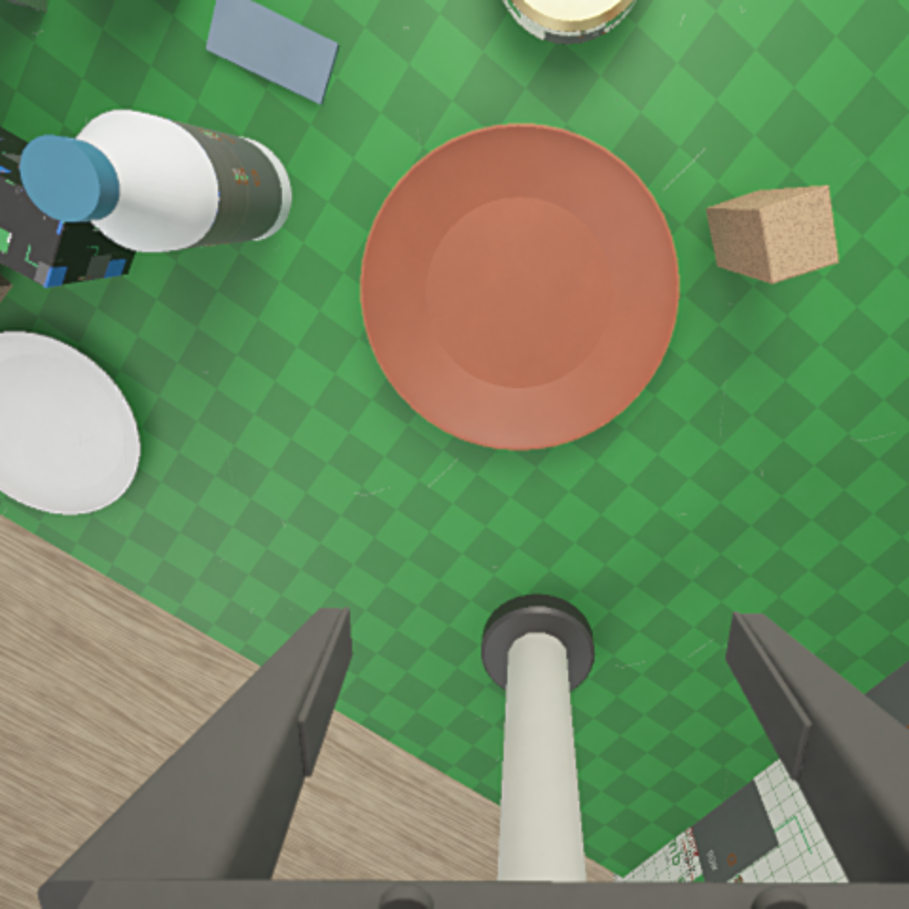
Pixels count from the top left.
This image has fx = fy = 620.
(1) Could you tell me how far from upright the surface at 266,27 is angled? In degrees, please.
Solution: 90
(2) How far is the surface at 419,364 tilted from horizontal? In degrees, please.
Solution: 26
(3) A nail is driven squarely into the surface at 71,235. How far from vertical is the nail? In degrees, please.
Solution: 89
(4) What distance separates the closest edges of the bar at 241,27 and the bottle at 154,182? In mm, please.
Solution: 35
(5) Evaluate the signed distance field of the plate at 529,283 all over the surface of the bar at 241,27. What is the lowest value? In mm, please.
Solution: 66
